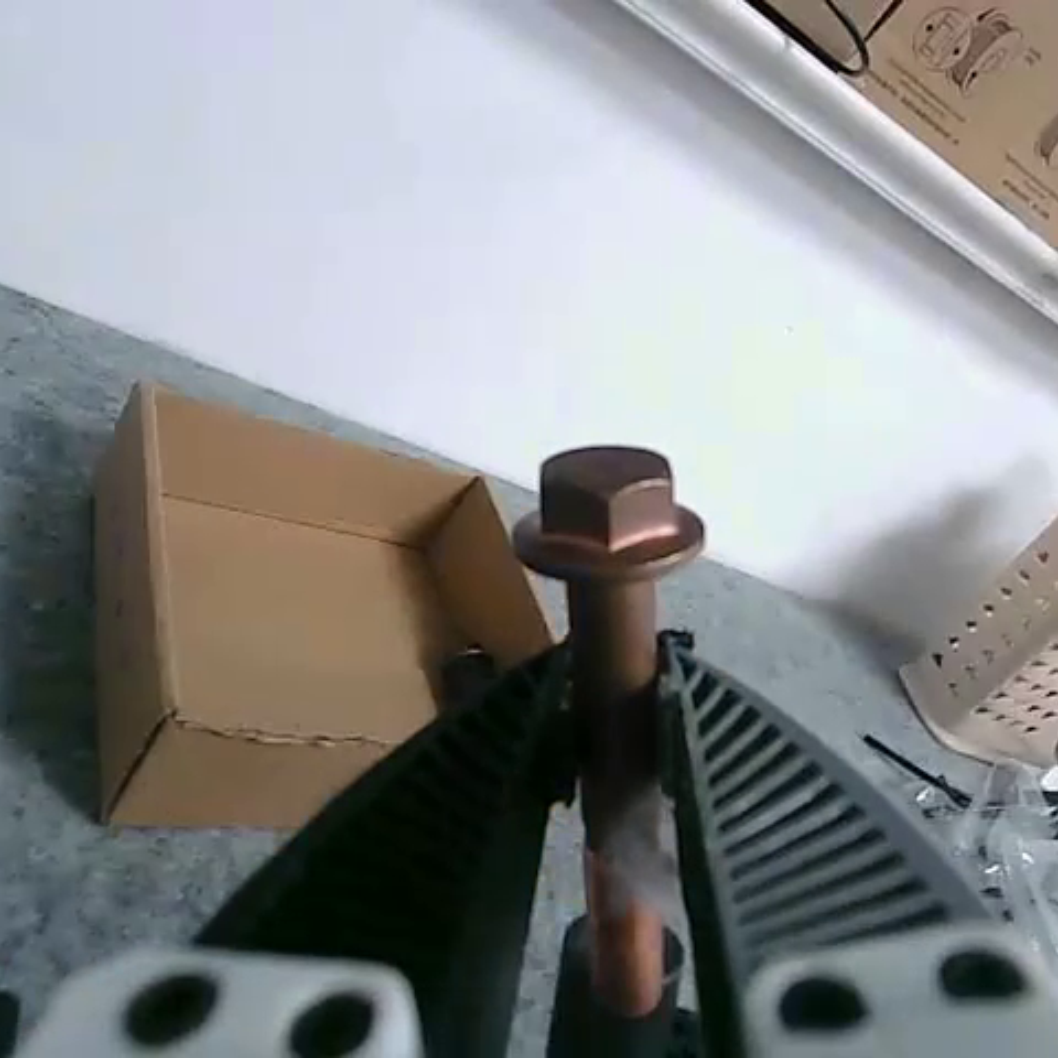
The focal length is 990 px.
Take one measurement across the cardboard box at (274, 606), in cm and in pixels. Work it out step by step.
Actual size ≈ 16.4 cm
Opposite edges: (98, 606), (536, 606)
Apparent size = 536 − 98 = 438 px
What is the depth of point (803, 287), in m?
0.540
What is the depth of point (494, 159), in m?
0.456
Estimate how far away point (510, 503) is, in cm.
56.0
